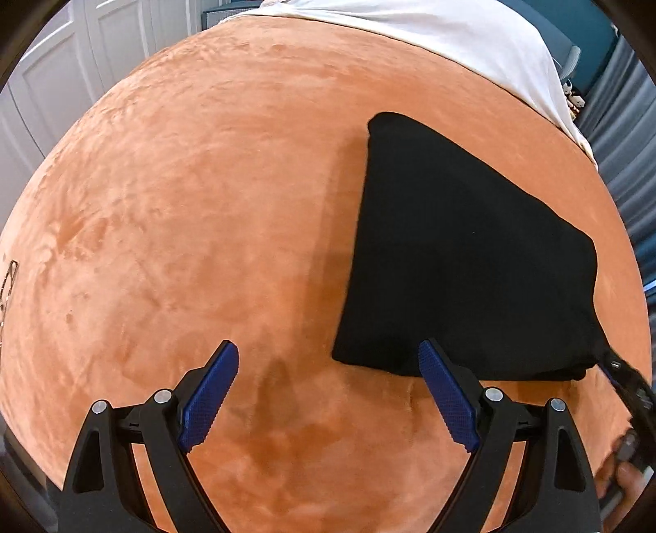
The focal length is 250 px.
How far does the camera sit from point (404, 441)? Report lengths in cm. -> 13.6 centimetres.
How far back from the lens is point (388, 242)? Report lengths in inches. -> 6.6 inches.
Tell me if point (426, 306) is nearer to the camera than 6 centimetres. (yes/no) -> No.
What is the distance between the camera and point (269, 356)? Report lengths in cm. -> 14.5 centimetres.
